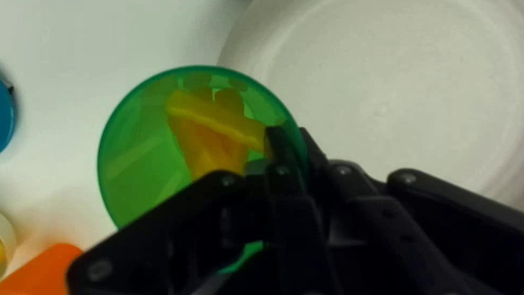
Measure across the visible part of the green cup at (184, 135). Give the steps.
Real size ≈ 8.7 cm
Edge pixels: (96, 166), (281, 101)
Apparent size = √((281 − 96)² + (166 − 101)²) = 196 px
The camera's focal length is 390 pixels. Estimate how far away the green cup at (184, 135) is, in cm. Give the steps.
Distance from the camera = focal length × real size / apparent size = 390 × 8.7 / 196 = 17.3 cm
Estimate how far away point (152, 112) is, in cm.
17.9
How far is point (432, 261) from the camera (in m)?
0.08
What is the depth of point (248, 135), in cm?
16.7
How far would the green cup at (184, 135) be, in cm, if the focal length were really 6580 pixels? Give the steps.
Distance from the camera = focal length × real size / apparent size = 6580 × 8.7 / 196 = 292.1 cm
